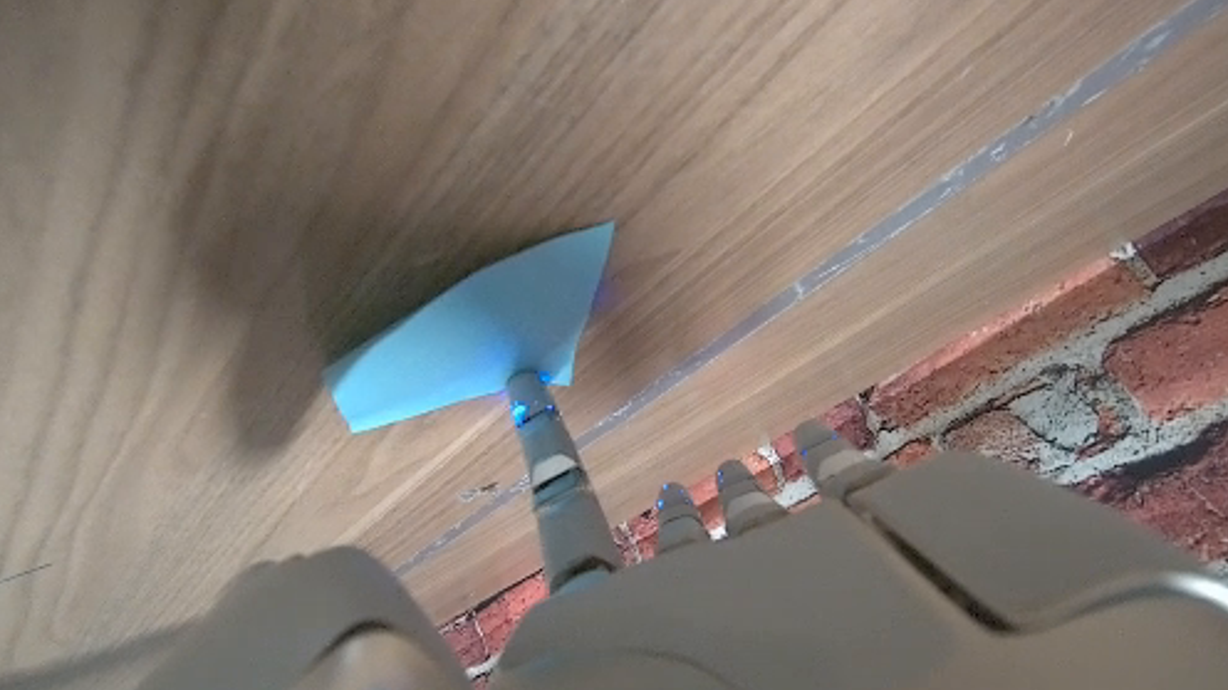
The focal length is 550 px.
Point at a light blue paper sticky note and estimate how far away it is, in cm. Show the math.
Position in the image: (501, 327)
Endpoints: (337, 407), (591, 298)
Size in pixels = sqrt((591 - 337)**2 + (407 - 298)**2) = 276 px
True size ~ 7.9 cm
Distance = focal length * true size / size in pixels = 550 * 7.9 / 276 = 15.7 cm
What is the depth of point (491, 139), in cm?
10.4
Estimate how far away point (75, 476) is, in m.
0.147
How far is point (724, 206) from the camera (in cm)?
15.2
